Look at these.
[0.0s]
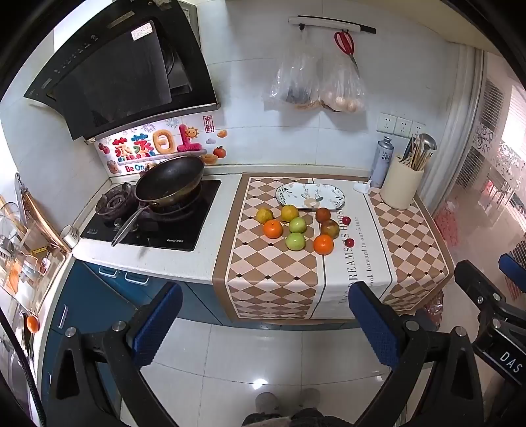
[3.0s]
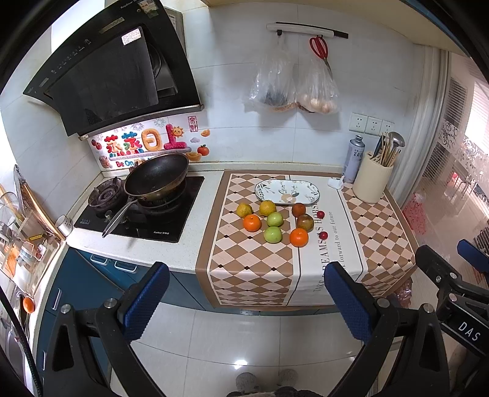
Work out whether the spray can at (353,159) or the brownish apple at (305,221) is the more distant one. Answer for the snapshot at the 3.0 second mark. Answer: the spray can
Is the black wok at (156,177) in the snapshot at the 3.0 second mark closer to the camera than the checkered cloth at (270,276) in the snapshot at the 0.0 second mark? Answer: no
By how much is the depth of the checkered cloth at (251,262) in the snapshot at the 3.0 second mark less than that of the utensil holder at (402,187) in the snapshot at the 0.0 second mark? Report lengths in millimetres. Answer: 87 mm
